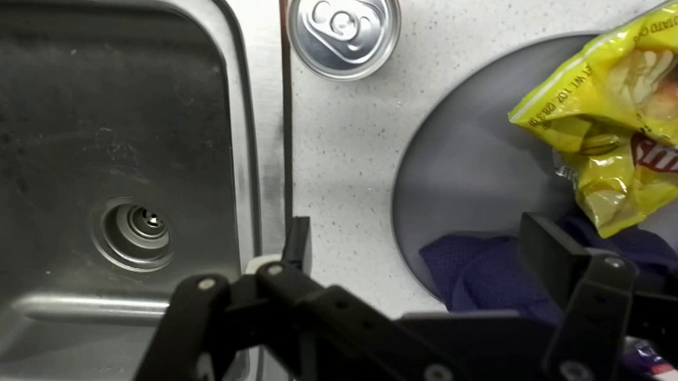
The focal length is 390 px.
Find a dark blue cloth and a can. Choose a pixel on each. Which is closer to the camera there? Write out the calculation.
Dark blue cloth: pixel (483, 281), depth ~ 30.1 cm
Can: pixel (342, 30), depth ~ 18.7 cm
Depths: 18.7 < 30.1
Closer: can
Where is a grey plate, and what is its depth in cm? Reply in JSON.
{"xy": [476, 178], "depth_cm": 32.6}
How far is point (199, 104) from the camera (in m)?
0.43
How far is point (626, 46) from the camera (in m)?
0.25
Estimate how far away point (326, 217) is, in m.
0.35
